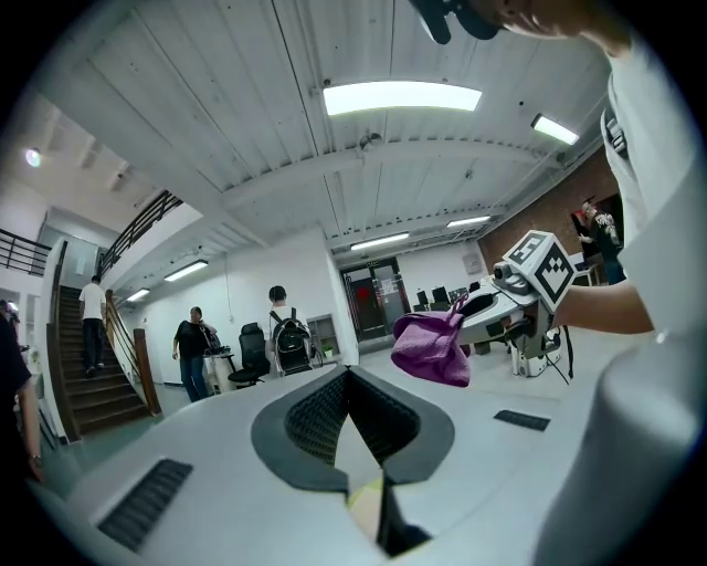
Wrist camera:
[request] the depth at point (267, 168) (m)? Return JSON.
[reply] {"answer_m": 1.47}
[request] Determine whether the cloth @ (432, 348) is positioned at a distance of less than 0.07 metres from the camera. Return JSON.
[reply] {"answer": false}
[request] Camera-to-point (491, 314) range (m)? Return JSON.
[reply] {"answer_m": 0.17}
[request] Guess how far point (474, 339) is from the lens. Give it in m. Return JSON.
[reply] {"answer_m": 0.18}
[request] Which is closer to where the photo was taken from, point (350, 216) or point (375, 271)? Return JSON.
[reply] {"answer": "point (350, 216)"}
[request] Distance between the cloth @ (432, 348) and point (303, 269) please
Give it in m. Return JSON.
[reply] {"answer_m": 2.67}
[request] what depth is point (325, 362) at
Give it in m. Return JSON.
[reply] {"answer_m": 2.09}
